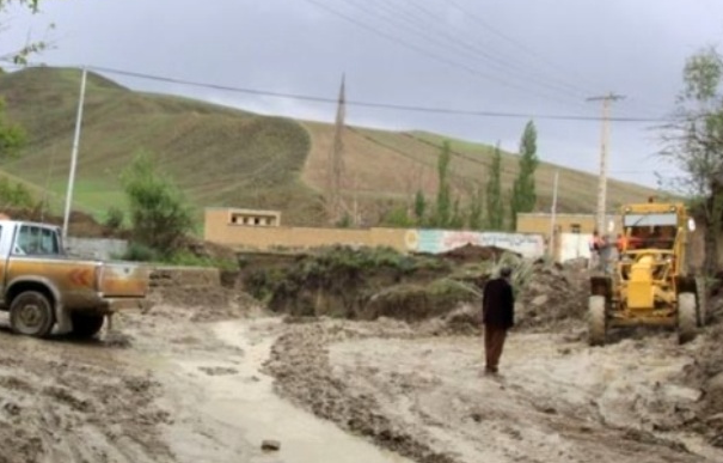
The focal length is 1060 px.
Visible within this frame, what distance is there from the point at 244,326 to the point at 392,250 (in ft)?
71.5

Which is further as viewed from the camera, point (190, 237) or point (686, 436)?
point (190, 237)

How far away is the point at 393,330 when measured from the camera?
2887 centimetres

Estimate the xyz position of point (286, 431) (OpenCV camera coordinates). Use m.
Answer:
(-0.89, 2.37, 12.55)

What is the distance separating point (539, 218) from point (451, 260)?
109ft

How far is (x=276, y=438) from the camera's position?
12.1m

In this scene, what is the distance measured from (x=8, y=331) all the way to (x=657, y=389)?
36.2 ft

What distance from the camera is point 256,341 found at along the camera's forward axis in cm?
2335

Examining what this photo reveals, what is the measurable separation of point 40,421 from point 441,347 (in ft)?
47.3

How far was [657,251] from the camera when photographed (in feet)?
79.7

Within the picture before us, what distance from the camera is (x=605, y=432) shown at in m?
13.3

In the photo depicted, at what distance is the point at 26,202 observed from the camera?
207ft

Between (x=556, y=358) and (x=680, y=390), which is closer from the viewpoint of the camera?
(x=680, y=390)

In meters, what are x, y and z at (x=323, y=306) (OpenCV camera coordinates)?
(-1.67, 3.29, 46.27)

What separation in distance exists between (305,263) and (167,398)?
34.1 metres

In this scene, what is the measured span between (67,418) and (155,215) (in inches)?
1292

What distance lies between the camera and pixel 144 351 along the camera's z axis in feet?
62.8

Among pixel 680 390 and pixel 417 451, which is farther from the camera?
pixel 680 390

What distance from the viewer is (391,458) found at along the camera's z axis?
1137 cm

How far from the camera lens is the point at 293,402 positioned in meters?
14.7

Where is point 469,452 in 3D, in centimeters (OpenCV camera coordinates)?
(115, 237, 1143)

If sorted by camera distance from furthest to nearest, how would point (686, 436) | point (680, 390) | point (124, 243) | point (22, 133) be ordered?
point (22, 133) → point (124, 243) → point (680, 390) → point (686, 436)

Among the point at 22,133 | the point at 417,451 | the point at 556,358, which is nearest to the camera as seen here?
the point at 417,451
